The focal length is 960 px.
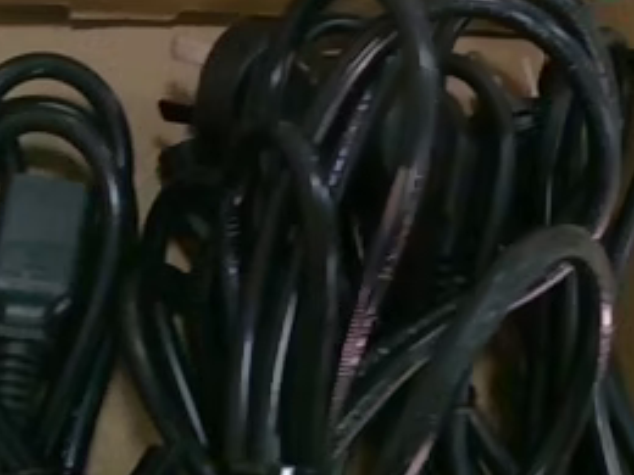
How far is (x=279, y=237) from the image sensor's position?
0.197 meters

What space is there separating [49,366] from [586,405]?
11.9cm

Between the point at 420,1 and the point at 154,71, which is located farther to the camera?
the point at 154,71

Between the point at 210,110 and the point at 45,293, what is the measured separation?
2.26 inches

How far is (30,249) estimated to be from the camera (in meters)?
0.221

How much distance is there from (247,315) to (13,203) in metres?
0.066

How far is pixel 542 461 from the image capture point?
208 mm

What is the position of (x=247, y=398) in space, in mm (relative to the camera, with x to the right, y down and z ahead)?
(-14, 31, 195)

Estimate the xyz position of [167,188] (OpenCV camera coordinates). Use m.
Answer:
(-0.037, -0.013, 0.240)

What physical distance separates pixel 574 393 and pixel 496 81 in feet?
0.258

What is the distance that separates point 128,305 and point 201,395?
0.088 feet

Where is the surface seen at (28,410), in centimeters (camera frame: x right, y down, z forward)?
(-6.3, 3.7, 21.7)

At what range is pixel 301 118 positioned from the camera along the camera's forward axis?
0.209m

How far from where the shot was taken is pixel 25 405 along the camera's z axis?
0.712 feet

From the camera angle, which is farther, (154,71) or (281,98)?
(154,71)

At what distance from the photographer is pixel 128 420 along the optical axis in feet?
0.795

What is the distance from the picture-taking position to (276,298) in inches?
7.70

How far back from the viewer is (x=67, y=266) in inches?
8.77

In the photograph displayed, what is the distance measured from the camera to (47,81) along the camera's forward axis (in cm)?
24.0

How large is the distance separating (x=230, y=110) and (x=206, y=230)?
2.9 cm
